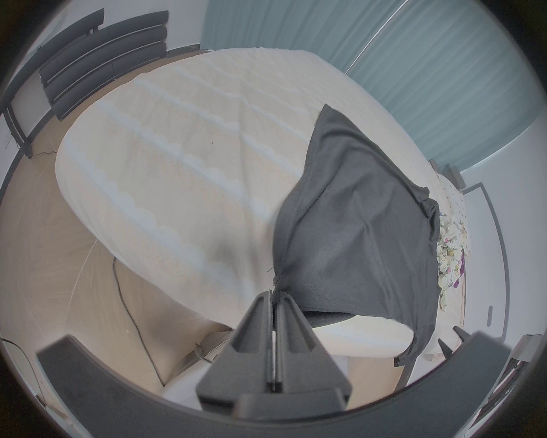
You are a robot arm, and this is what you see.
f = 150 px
Please report the distance between the lens and the point at 268,114.
(a) 655 mm
(b) 214 mm
(c) 374 mm

b

Please report the distance between the lens and the point at 279,91.
(a) 259 mm
(b) 837 mm
(c) 465 mm

a

Please report the distance between the lens and the point at 324,295.
(a) 96 mm
(b) 191 mm
(c) 269 mm
(d) 136 mm

d

